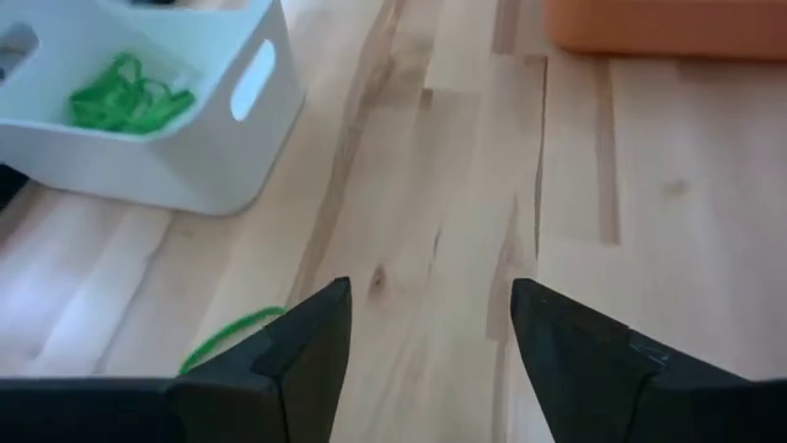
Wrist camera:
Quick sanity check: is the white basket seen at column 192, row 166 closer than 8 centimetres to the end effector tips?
No.
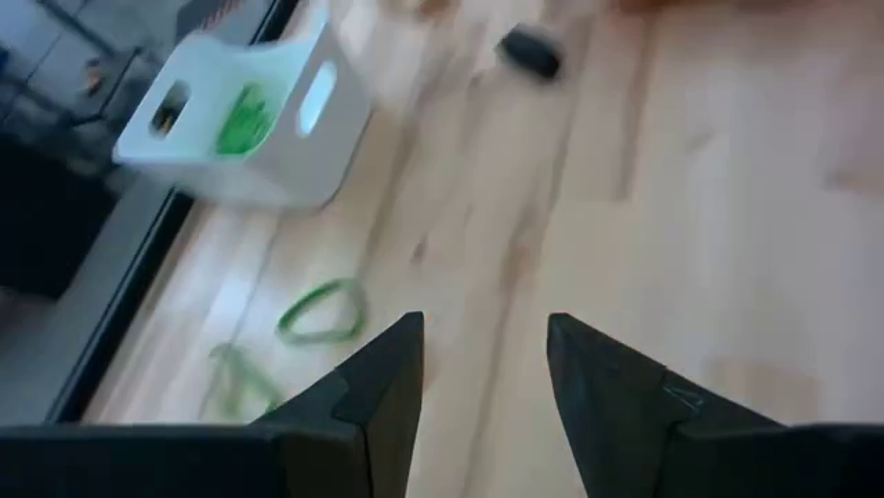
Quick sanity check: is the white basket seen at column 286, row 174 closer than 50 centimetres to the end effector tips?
Yes.
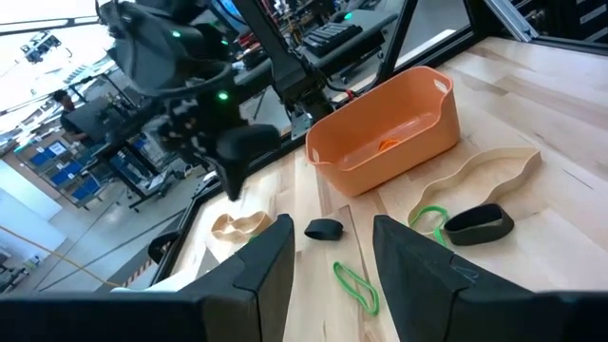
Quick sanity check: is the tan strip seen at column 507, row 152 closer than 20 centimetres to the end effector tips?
No.
